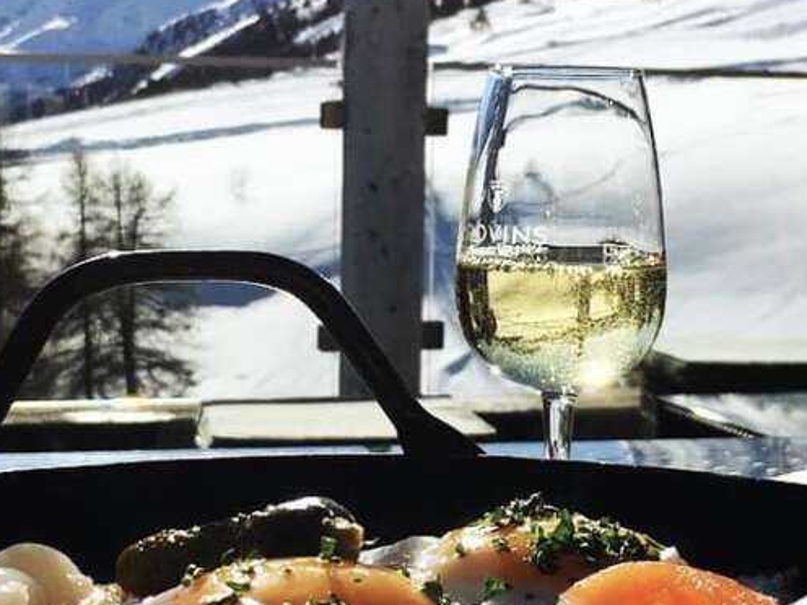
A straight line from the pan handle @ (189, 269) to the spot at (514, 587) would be 104 mm long.
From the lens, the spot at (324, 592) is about 449 mm away.
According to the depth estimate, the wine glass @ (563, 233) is 661 mm from the camera.
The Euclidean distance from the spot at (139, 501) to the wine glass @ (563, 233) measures 165 mm.
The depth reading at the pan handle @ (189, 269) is 528 mm.
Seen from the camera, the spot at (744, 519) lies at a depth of 550 mm.
